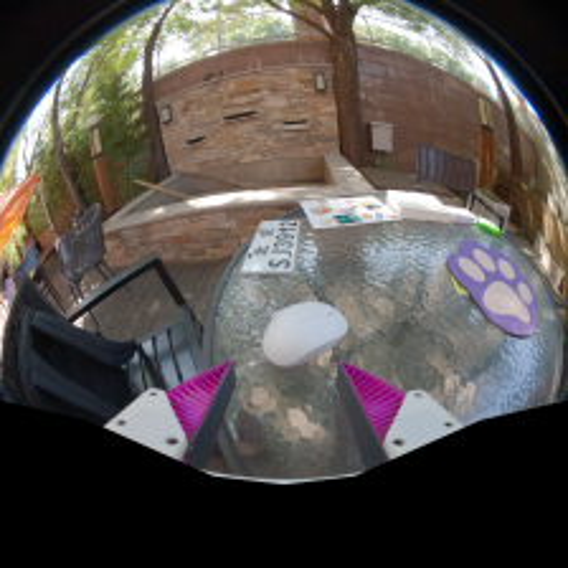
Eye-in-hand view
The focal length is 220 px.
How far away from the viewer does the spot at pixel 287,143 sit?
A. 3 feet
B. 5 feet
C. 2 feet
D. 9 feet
D. 9 feet

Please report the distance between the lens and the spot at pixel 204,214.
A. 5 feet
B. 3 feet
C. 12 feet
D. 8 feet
A. 5 feet

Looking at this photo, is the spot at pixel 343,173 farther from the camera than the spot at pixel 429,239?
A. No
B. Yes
B. Yes

